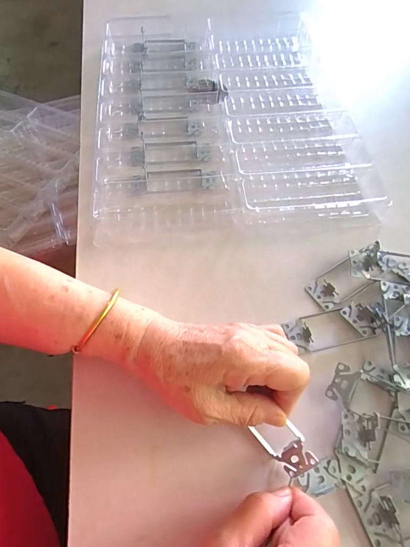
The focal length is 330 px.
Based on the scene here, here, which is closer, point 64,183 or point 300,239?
point 300,239

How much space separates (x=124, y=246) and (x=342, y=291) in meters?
0.242

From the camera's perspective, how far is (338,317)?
0.332 meters

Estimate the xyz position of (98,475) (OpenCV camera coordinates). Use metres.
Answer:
(-0.086, 0.164, 0.268)

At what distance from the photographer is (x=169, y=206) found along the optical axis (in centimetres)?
40.2

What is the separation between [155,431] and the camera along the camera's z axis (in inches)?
11.19

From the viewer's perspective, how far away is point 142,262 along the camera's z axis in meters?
0.364

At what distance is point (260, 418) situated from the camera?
0.250 metres

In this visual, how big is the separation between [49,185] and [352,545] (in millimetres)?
712

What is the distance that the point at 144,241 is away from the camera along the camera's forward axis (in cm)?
37.7

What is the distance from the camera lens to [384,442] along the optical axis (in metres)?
0.277

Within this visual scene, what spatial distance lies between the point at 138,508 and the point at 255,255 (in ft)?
0.839

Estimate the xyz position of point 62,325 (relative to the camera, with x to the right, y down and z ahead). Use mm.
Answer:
(-117, 43, 272)

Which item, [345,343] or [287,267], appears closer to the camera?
[345,343]

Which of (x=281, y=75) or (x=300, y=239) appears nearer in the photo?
(x=300, y=239)

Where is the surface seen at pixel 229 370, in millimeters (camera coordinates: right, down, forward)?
(17, 69, 232)

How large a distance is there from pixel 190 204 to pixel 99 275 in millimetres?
139

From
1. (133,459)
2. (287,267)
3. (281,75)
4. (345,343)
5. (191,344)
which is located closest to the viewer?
(191,344)

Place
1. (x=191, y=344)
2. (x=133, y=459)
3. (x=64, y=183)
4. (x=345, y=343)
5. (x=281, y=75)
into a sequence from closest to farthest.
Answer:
(x=191, y=344) → (x=133, y=459) → (x=345, y=343) → (x=281, y=75) → (x=64, y=183)

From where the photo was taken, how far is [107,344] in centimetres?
26.5

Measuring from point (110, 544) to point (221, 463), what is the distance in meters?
0.100

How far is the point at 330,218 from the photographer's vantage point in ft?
1.287

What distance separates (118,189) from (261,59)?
12.97 inches
